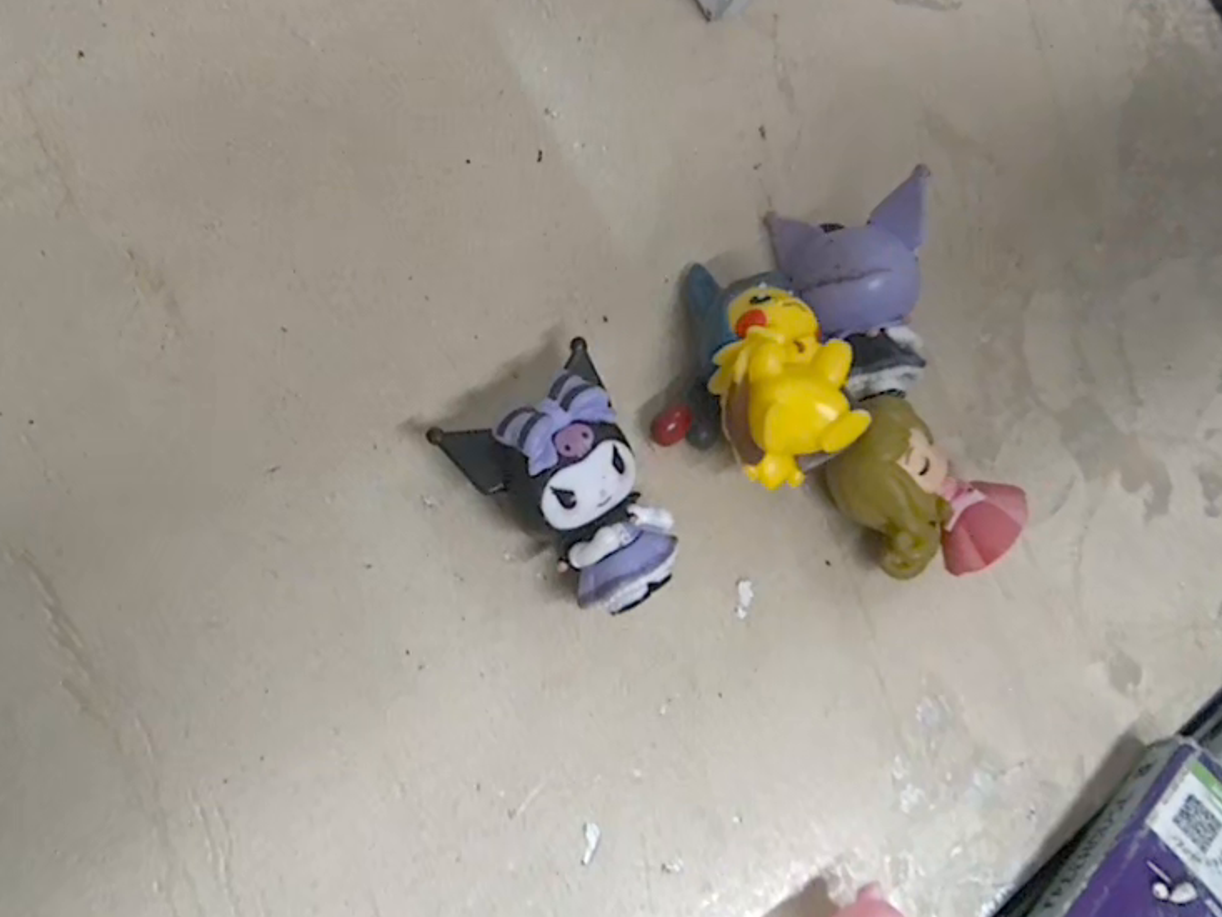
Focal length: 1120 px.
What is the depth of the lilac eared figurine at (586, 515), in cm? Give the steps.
True size ≈ 5.7 cm
Opposite edges: (519, 409), (641, 602)
Size in the image = sqrt((641 - 519)^2 + (602 - 409)^2) = 228 px
Distance from the camera = focal length * true size / size in the image = 1120 * 5.7 / 228 = 28.0 cm
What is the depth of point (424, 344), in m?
0.321
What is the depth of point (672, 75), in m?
0.376
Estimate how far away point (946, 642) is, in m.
0.344
